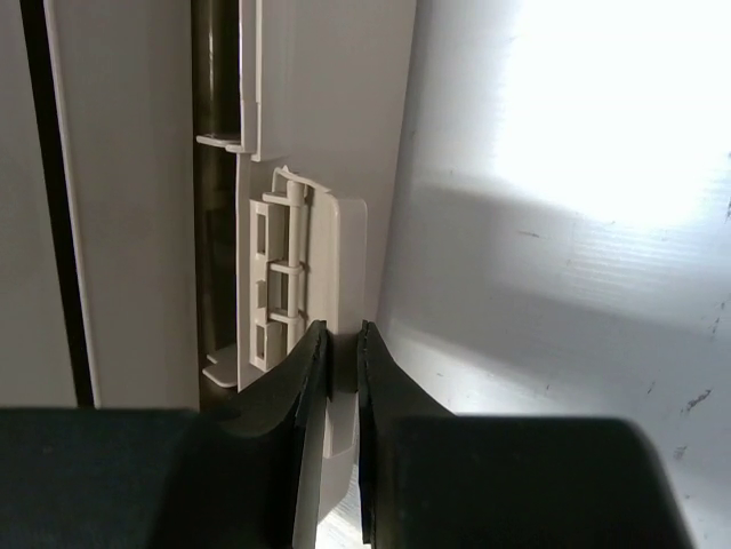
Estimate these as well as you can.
Q: Between the side latch seen at column 299, row 269 and the spot at pixel column 531, row 278, what's the distance? Measure in millimeters. Reply in plain English.
A: The distance from the side latch seen at column 299, row 269 to the spot at pixel column 531, row 278 is 118 mm.
Q: What depth does the camera see the side latch seen at column 299, row 269 at? Measure in millimeters. Reply in plain English.
A: From the viewpoint of this photo, the side latch seen at column 299, row 269 is 161 mm away.
Q: Identify whichever of the spot at pixel column 531, row 200 and the spot at pixel column 447, row 323 lies farther from the camera. Reply in plain English.
A: Measured from the camera, the farther of the spot at pixel column 531, row 200 and the spot at pixel column 447, row 323 is the spot at pixel column 447, row 323.
Q: Report the point-to-point distance between the spot at pixel column 488, row 245 and the spot at pixel column 447, row 323. Measure in millimeters. Reply in plain English.
A: Between the spot at pixel column 488, row 245 and the spot at pixel column 447, row 323, the distance is 52 mm.
Q: Under 90 mm from the camera, the spot at pixel column 488, row 245? True or false?
A: false
